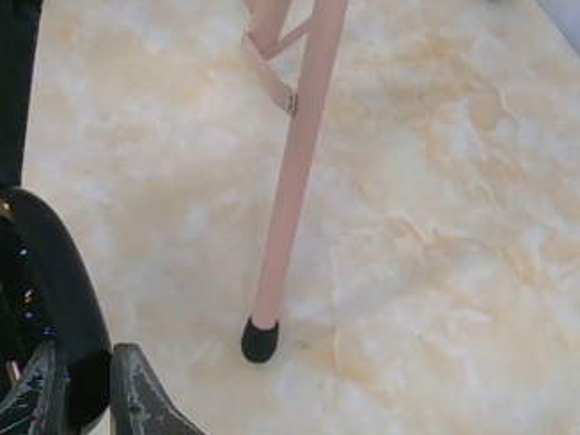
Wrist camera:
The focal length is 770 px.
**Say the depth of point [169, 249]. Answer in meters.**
It's about 0.455 m away.

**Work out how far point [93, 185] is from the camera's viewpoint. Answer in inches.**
Approximately 18.1 in.

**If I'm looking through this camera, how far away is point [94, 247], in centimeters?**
It's about 44.5 cm away.

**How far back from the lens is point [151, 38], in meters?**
Looks like 0.507 m.

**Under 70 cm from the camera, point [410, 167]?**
Yes.

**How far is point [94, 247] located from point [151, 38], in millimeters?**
Looks like 152 mm.

